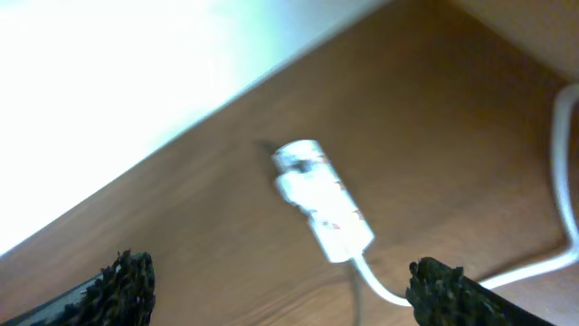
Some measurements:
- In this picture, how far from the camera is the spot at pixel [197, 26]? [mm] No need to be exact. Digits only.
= 487
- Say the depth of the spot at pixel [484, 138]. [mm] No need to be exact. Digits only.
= 441
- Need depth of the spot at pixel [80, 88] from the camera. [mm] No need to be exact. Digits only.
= 476
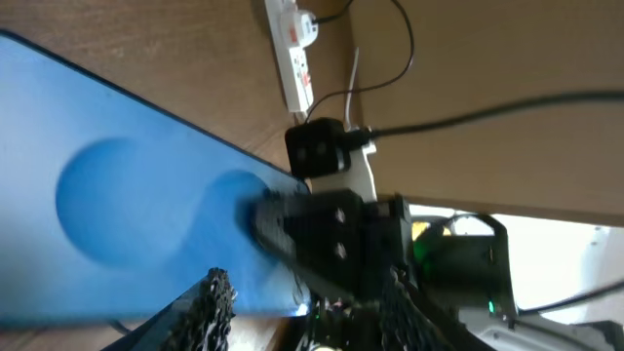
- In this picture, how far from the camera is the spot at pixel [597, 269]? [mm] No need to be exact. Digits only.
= 2108
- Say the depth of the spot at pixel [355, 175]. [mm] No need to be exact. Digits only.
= 236
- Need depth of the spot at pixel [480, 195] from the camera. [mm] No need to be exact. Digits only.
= 883
